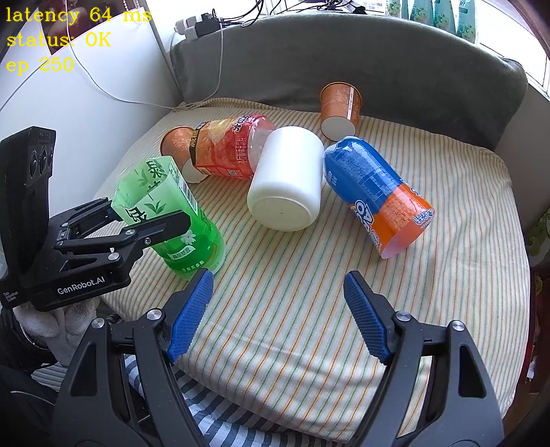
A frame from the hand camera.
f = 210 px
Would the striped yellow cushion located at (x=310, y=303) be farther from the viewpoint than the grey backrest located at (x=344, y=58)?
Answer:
No
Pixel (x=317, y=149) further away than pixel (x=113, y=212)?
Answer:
Yes
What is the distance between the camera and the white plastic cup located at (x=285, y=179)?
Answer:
The depth is 18 centimetres.
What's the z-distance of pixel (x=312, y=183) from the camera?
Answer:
It's 19 centimetres away.
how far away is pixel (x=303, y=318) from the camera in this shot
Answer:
It's 17 centimetres away.
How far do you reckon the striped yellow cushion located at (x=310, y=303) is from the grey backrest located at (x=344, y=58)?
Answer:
Around 39 centimetres.
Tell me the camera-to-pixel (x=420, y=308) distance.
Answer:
Close to 15 centimetres.
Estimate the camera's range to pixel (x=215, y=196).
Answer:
It's roughly 28 centimetres from the lens.
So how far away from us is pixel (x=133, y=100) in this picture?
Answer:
Maybe 42 centimetres.
